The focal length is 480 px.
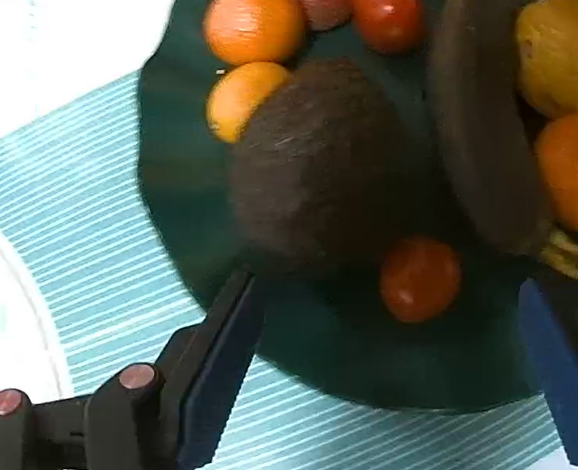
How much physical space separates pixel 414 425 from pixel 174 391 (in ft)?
0.382

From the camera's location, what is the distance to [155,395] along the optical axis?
83mm

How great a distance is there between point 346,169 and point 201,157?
7.1cm

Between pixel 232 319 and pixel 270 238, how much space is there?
4.7 centimetres

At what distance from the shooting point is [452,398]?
0.146 metres

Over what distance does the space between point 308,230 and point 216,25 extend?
9.4cm

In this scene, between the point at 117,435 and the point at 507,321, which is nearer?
the point at 117,435

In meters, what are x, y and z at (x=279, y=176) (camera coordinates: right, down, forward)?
(-0.003, -0.017, 0.142)

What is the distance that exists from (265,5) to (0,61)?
17.7cm

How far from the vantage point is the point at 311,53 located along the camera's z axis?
0.201m

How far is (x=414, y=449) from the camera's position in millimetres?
167

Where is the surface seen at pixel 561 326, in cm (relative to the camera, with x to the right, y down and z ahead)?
(5.5, 2.1, 8.8)

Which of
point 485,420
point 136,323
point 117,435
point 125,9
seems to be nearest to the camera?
point 117,435

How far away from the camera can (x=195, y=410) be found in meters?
0.084

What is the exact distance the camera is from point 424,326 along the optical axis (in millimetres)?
166

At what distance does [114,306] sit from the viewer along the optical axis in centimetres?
19.5

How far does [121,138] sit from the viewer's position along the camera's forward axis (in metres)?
0.213

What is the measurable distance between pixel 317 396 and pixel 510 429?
2.99 inches

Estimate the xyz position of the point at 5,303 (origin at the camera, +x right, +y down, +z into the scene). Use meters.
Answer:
(-0.137, 0.037, 0.201)

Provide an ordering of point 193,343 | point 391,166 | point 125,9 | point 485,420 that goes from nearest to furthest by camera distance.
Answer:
point 193,343
point 391,166
point 485,420
point 125,9

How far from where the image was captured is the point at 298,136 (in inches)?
5.53

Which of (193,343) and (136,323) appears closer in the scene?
(193,343)

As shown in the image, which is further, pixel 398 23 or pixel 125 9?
pixel 125 9
